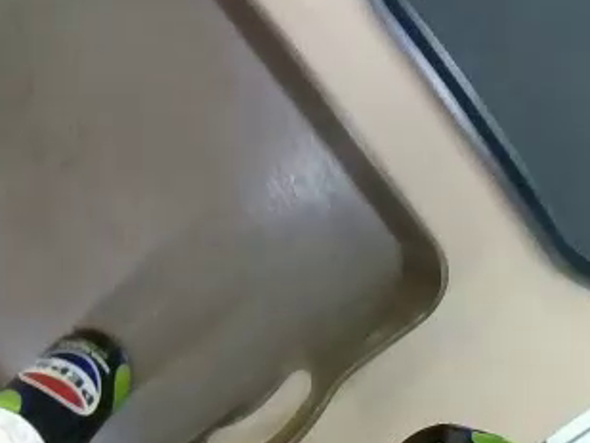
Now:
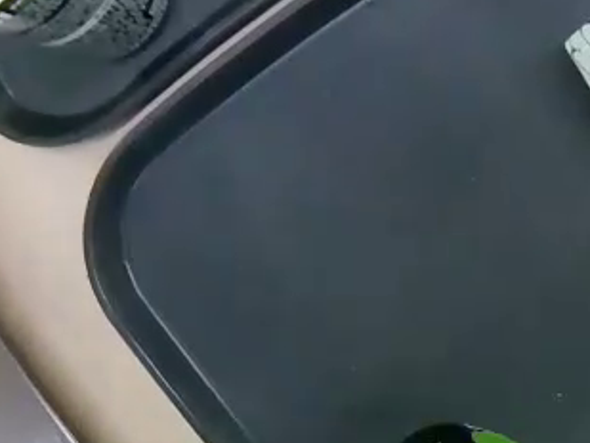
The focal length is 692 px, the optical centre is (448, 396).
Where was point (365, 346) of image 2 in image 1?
out of view
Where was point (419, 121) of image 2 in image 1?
out of view
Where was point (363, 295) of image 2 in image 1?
out of view
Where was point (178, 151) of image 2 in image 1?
out of view
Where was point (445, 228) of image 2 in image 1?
out of view
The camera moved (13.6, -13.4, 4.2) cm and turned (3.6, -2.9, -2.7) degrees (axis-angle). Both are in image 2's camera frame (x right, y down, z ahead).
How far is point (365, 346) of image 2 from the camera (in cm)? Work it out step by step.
Same point in image 1: out of view, so can't triangulate
Estimated depth ≈ 29.4 cm
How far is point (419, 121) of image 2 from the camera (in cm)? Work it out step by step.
Same point in image 1: out of view, so can't triangulate
Estimated depth ≈ 26.5 cm
